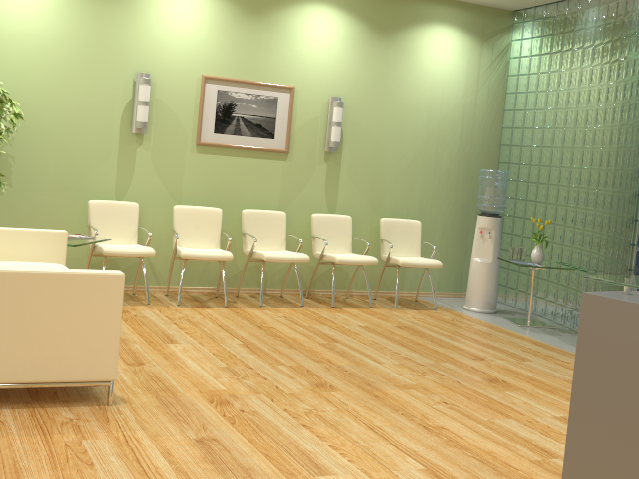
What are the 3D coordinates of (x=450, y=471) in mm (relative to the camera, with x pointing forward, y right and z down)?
(4356, 639, 1136)

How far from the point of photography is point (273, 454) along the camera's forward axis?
4.34m

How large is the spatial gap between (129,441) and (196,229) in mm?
4332

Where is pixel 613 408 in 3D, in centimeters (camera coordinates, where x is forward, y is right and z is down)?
(311, 103, 59)

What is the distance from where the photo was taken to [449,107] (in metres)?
9.84

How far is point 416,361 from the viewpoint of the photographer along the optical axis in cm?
669

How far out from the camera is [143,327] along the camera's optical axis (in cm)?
694

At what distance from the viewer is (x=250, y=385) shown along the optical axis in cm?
555

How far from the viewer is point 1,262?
20.4 ft

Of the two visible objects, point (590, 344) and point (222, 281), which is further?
point (222, 281)

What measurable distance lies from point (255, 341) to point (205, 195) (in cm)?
238

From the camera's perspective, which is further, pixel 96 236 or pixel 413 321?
pixel 413 321

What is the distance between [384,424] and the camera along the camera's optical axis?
502cm

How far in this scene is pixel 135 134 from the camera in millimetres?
8386

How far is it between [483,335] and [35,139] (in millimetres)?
4479

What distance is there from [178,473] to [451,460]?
4.63 feet

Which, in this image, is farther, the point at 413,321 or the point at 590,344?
the point at 413,321

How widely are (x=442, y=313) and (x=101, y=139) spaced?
150 inches

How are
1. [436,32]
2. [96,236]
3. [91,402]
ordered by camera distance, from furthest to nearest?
[436,32]
[96,236]
[91,402]

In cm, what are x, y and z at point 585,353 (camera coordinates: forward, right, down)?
(320, 96, 41)

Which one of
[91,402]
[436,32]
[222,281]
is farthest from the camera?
[436,32]

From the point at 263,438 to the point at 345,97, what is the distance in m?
5.38

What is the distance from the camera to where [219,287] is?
8.62 metres
